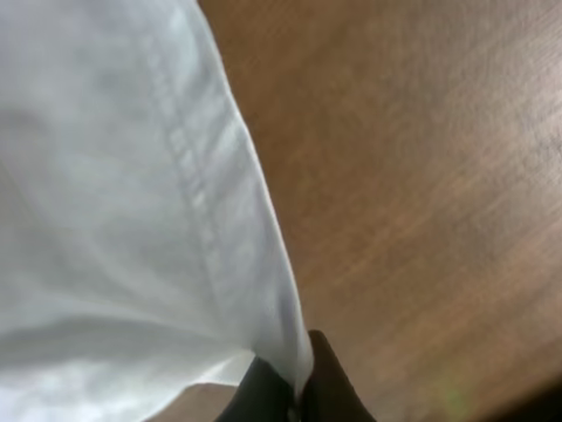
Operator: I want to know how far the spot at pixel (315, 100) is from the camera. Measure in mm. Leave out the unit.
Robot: 151
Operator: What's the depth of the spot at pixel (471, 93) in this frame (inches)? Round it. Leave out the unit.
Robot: 6
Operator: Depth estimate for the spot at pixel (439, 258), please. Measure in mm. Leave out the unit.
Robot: 171
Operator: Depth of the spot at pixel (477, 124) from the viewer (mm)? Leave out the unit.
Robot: 147
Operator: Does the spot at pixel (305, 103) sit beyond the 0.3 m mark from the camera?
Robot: nope
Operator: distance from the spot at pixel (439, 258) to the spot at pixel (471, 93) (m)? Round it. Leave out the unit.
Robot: 0.07
